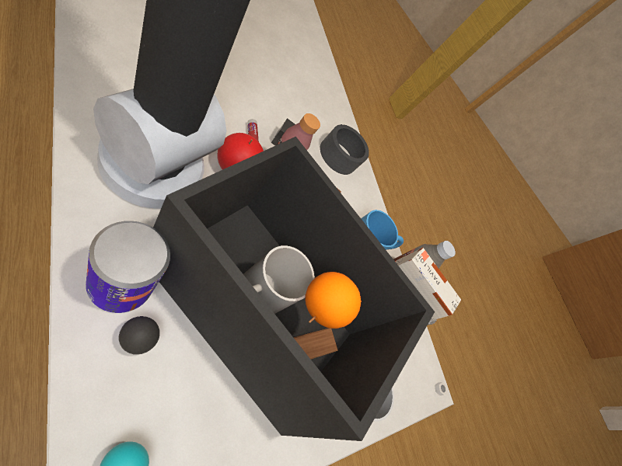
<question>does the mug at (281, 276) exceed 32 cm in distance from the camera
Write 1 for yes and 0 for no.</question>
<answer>1</answer>
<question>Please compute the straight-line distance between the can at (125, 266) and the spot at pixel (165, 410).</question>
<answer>18.5 cm</answer>
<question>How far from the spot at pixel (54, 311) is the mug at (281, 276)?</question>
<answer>28.0 cm</answer>
